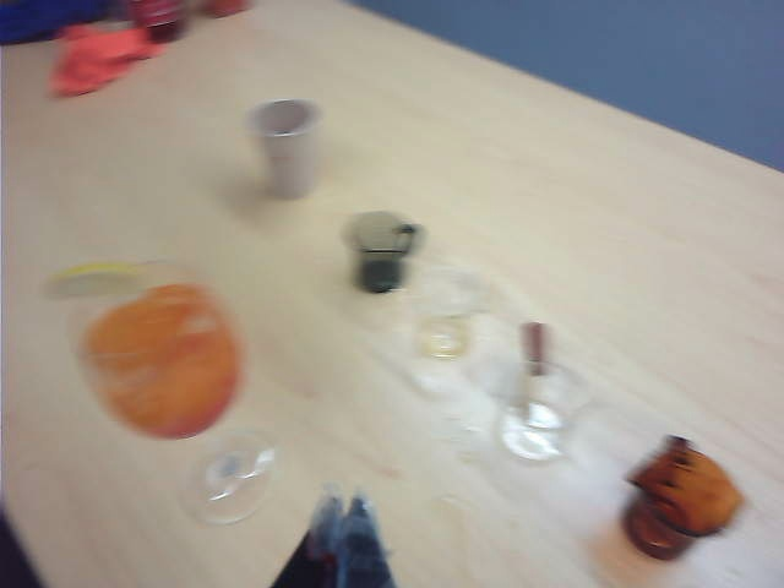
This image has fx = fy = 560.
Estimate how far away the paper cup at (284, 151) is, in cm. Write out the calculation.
Physical size ≈ 10.8 cm
Edge pixels: (284, 99), (284, 196)
Size in the image = 196 − 99 = 97 px
Depth = focal length × physical size / size in the image = 560 × 10.8 / 97 = 62.4 cm
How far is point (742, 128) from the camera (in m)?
0.663
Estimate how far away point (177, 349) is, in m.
0.294
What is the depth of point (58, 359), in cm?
51.4
